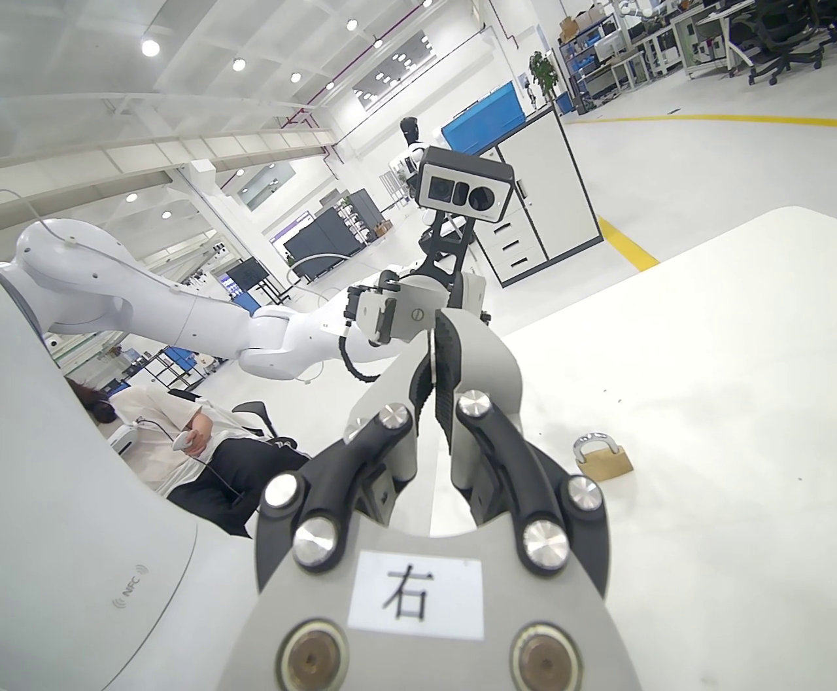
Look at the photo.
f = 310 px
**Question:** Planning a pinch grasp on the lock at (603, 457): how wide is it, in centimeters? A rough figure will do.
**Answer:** 5 cm

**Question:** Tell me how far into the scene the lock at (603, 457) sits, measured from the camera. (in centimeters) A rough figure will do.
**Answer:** 29 cm

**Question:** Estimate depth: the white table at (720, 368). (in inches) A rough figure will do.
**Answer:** 12 in

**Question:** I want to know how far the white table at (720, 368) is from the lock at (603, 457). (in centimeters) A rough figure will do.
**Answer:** 16 cm

